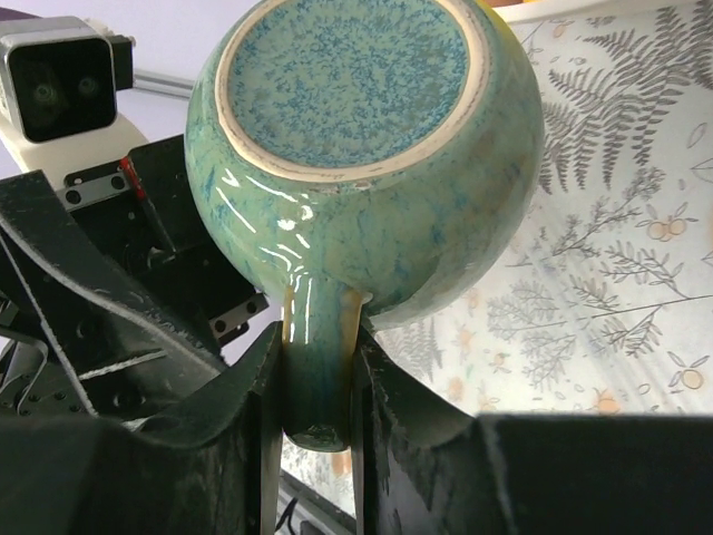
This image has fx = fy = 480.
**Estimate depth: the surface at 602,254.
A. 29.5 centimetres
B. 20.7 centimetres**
A. 29.5 centimetres

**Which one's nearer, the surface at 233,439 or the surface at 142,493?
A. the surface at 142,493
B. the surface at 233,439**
A. the surface at 142,493

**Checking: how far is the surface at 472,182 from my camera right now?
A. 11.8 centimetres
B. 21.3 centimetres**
A. 11.8 centimetres

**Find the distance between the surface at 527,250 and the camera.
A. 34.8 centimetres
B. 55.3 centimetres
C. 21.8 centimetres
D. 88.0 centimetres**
A. 34.8 centimetres

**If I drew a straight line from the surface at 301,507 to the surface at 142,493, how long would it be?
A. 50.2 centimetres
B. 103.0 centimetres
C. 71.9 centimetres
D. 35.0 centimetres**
C. 71.9 centimetres

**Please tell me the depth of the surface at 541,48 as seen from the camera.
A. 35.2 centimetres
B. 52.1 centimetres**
A. 35.2 centimetres

